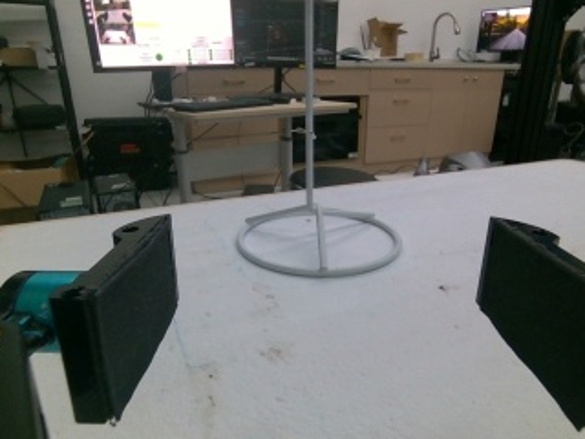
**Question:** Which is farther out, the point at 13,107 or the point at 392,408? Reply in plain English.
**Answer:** It's the point at 13,107.

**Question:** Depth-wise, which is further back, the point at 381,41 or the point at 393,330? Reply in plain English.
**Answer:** The point at 381,41 is farther.

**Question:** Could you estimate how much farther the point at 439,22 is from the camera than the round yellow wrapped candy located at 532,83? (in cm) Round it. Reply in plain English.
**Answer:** I can't see the round yellow wrapped candy here.

